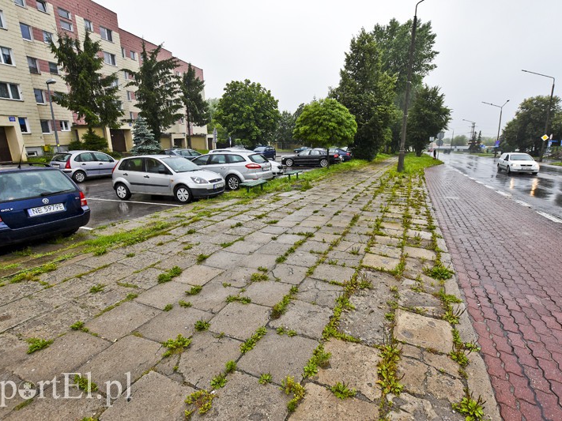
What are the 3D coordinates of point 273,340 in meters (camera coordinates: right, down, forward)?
(-0.06, 1.27, 2.68)

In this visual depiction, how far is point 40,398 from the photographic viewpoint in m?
2.16

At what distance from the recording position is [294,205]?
28.7 ft

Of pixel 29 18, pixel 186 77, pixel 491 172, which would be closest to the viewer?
pixel 491 172

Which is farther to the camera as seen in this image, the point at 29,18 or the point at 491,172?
the point at 29,18

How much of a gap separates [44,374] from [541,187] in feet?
56.7

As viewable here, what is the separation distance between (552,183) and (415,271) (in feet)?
50.1

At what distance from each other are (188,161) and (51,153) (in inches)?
938

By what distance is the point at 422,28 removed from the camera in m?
45.6

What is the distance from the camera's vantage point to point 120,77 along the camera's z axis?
35772 millimetres

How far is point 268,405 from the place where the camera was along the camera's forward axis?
6.55 feet

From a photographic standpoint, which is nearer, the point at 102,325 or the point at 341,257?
the point at 102,325

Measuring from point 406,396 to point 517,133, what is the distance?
66.5 meters

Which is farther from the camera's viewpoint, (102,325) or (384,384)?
(102,325)

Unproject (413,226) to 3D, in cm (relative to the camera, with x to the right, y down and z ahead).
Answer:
(315, 38, 638)

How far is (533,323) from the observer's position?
2.84m

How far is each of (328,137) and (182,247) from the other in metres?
14.6

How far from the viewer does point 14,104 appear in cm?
2373

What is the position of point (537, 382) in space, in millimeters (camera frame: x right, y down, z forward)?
(2084, 1395, 2123)

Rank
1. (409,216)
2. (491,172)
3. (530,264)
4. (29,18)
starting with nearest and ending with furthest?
(530,264) < (409,216) < (491,172) < (29,18)

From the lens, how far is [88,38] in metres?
22.7

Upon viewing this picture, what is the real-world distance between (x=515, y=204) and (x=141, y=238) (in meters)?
11.0

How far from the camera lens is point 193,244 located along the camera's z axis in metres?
5.39
